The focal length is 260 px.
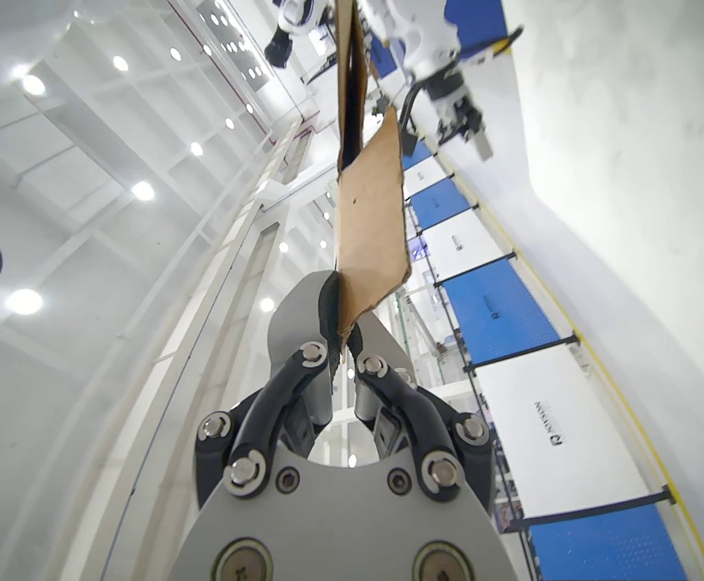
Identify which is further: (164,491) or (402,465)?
(164,491)

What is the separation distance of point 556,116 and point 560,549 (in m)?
2.55

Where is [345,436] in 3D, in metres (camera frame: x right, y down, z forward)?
(0.036, 2.055, 3.853)

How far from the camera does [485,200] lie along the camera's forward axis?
12.562 feet

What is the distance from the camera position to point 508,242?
3.52 metres

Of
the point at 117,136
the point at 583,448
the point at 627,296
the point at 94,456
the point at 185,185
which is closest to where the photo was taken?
the point at 627,296

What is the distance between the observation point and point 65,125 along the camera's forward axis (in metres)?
3.98

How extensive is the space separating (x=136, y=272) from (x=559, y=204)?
5795 millimetres

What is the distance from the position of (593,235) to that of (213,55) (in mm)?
8882

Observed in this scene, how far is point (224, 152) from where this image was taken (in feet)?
22.33

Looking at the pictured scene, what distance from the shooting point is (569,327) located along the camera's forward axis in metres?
2.43

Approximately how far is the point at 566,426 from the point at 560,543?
82.3 cm

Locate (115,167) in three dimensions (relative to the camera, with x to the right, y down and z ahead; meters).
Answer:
(-4.300, -2.460, 4.706)

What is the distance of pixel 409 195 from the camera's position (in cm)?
534.2

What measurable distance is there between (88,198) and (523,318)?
6.56 metres

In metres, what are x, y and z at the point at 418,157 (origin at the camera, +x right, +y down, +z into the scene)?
(1.679, -3.115, 5.760)

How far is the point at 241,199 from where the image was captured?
282.75 inches

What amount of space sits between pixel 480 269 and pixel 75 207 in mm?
6235

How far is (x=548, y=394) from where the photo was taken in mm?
2207

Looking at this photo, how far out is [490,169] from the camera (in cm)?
309.5

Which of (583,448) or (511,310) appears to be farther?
(511,310)

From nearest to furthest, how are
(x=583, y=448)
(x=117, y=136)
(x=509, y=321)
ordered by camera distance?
(x=583, y=448) < (x=509, y=321) < (x=117, y=136)

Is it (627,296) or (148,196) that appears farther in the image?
(148,196)
